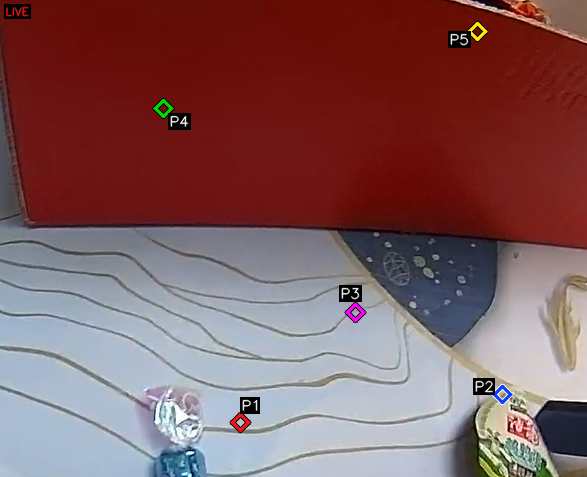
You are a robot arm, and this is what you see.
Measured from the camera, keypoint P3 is 8.3 inches away.
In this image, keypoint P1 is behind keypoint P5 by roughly 1.4 inches.
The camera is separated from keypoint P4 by 6.3 inches.
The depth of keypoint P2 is 8.0 inches.
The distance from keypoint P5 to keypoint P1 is 5.1 inches.
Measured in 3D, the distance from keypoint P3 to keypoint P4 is 3.8 inches.
